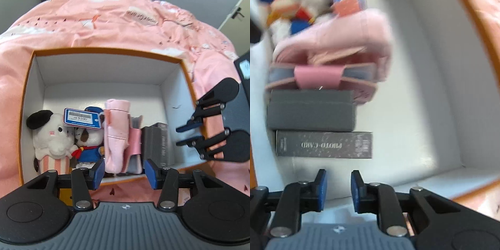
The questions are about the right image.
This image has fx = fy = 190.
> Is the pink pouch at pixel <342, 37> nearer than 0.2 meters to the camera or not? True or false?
True.
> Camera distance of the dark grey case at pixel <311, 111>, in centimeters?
17.3
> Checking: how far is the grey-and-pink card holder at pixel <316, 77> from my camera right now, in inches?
6.6
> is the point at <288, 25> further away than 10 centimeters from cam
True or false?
True.
